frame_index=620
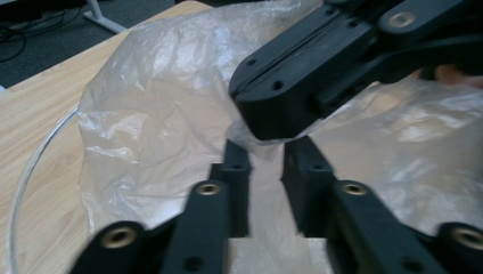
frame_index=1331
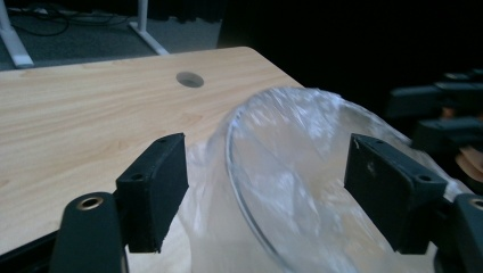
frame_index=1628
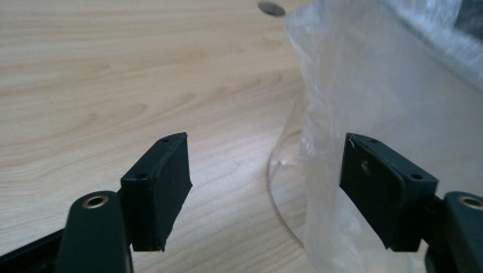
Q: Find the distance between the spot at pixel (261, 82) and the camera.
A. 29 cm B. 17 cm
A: A. 29 cm
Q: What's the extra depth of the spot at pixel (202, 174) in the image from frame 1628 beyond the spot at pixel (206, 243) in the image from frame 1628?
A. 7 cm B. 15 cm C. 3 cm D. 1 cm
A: C. 3 cm
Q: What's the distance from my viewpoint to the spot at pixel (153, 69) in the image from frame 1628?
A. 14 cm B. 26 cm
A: B. 26 cm
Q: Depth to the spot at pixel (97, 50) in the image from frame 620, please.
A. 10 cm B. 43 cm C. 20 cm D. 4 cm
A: B. 43 cm
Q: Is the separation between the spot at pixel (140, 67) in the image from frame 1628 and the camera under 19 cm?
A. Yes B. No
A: B. No
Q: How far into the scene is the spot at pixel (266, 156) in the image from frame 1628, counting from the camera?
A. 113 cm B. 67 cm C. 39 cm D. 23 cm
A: D. 23 cm
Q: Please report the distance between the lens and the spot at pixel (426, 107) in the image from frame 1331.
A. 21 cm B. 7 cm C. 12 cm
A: A. 21 cm
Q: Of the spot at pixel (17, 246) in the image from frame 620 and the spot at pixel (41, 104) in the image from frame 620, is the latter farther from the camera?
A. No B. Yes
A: B. Yes
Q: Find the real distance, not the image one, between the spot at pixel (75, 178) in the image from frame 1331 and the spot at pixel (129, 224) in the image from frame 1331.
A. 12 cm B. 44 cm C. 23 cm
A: C. 23 cm
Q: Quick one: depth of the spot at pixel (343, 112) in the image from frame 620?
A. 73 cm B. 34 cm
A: B. 34 cm
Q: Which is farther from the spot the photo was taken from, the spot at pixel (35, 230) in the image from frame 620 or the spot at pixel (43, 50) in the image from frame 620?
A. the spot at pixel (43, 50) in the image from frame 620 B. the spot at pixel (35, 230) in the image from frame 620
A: A. the spot at pixel (43, 50) in the image from frame 620
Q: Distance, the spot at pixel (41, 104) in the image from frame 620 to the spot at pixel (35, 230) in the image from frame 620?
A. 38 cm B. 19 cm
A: B. 19 cm
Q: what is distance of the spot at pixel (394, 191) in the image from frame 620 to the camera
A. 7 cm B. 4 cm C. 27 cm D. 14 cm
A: C. 27 cm
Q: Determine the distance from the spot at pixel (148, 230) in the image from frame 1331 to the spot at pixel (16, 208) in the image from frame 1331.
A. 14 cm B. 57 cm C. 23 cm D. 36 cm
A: C. 23 cm
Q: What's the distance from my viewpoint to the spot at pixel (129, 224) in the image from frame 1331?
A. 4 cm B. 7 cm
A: B. 7 cm
